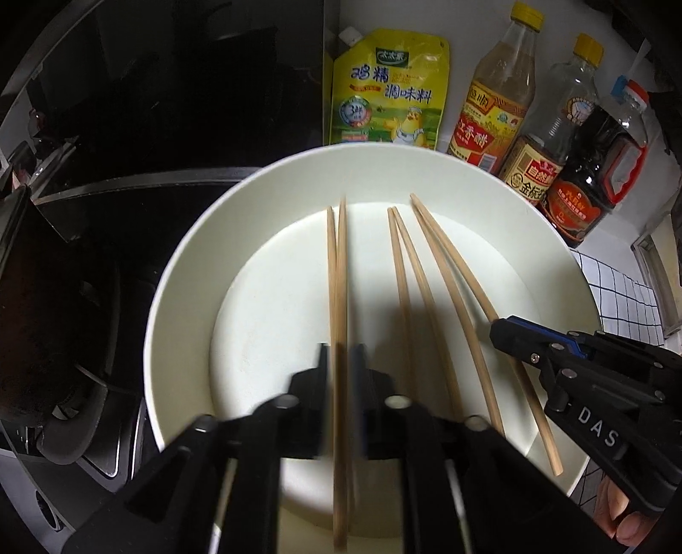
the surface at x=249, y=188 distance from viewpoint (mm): 157
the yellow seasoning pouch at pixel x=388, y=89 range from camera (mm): 218
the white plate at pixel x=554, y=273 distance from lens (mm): 159
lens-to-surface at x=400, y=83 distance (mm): 212
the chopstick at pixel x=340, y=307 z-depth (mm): 174
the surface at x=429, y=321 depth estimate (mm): 174
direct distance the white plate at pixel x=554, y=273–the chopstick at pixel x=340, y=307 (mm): 176
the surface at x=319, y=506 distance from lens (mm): 114
